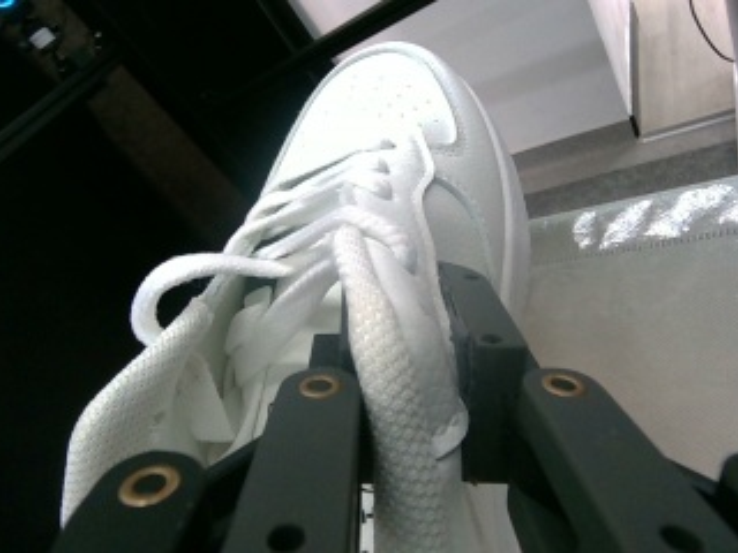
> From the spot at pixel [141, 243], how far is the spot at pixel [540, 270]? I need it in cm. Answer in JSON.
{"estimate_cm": 116.4}
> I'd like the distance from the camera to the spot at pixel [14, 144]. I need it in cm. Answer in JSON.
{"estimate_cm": 93.7}
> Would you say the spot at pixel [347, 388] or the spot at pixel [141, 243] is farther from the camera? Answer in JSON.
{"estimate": "spot at pixel [141, 243]"}
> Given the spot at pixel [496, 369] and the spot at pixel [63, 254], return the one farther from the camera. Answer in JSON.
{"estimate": "spot at pixel [63, 254]"}
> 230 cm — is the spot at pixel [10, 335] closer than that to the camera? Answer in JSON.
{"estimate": true}
